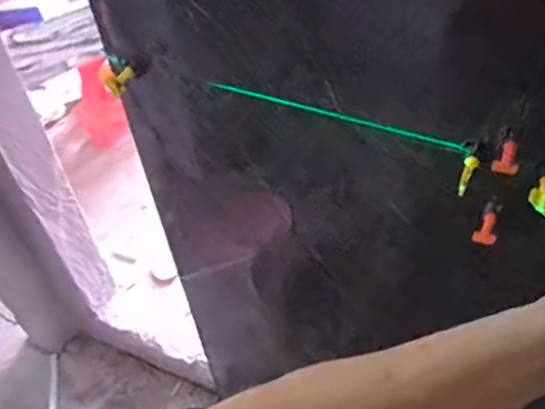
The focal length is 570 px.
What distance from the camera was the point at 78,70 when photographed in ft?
6.987

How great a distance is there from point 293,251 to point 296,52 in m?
0.323

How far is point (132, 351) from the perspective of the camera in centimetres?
173.2

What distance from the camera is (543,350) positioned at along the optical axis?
1.132ft

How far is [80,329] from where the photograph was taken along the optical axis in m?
1.762

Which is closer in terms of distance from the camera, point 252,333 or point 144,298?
point 252,333

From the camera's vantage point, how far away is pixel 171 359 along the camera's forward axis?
1693 millimetres

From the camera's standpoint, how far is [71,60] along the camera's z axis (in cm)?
206.6

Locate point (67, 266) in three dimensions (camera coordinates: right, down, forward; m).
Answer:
(-0.589, 0.178, 1.675)

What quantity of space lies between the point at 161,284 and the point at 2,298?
471 mm

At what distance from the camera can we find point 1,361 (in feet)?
5.944

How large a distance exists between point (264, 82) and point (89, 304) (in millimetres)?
1128

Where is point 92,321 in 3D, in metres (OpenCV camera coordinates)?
(-0.543, 0.352, 1.755)

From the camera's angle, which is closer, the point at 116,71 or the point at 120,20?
the point at 120,20

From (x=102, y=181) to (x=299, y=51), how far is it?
1.540 metres

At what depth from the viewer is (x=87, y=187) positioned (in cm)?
217.7

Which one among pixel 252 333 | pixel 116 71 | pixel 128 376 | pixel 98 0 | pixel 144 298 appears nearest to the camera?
pixel 98 0

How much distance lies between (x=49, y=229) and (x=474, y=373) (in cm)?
142.7

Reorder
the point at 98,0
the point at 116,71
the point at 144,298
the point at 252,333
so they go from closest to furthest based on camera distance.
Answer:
the point at 98,0 → the point at 116,71 → the point at 252,333 → the point at 144,298

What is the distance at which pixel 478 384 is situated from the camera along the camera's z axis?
1.166 feet

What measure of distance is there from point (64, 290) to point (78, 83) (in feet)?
2.921

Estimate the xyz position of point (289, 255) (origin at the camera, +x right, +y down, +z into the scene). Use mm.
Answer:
(30, 87, 962)

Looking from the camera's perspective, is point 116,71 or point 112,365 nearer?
point 116,71
